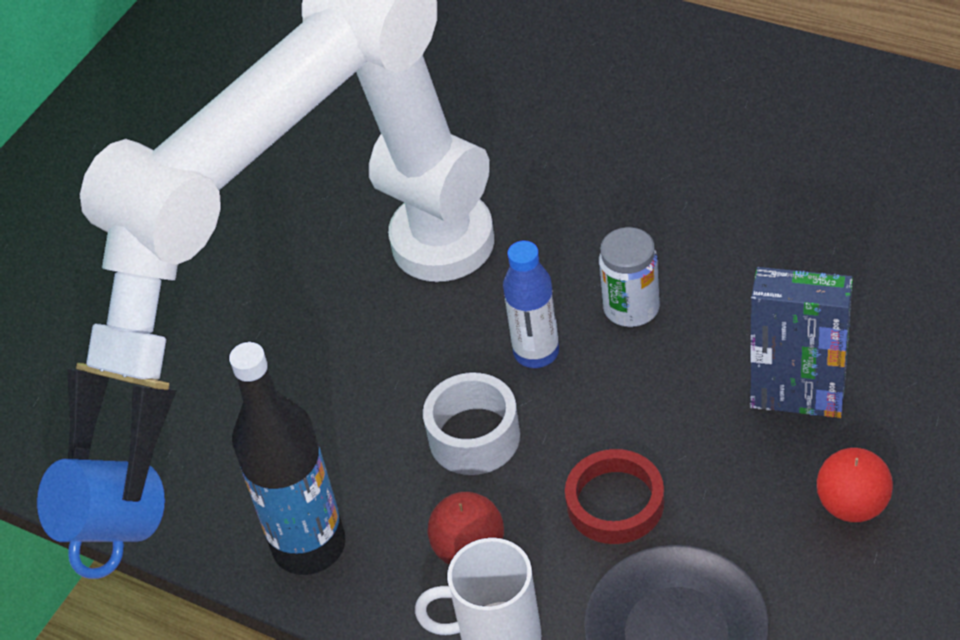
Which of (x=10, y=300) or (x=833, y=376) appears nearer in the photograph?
(x=833, y=376)

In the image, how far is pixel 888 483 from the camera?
1741 mm

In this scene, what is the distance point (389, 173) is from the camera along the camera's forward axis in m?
1.956

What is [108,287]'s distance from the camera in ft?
6.849

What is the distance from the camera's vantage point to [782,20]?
3359 millimetres

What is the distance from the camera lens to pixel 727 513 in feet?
5.897

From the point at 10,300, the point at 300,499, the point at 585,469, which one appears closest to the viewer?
the point at 300,499

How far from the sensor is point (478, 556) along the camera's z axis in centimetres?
169.0

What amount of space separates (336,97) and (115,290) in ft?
2.013

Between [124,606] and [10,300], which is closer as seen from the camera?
[10,300]

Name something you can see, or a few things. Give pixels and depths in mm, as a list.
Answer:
- mug [96, 508]: 1682 mm
- bottle [284, 470]: 1672 mm

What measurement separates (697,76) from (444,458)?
0.636 meters

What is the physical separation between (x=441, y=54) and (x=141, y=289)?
70.2 centimetres

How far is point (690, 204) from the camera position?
6.795 ft

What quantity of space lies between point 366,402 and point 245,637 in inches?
32.20

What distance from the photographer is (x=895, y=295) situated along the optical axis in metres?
1.952

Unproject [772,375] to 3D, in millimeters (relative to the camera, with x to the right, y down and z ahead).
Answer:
(295, 56, 1828)

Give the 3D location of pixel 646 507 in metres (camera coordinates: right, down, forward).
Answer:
(0.164, 0.184, 1.784)
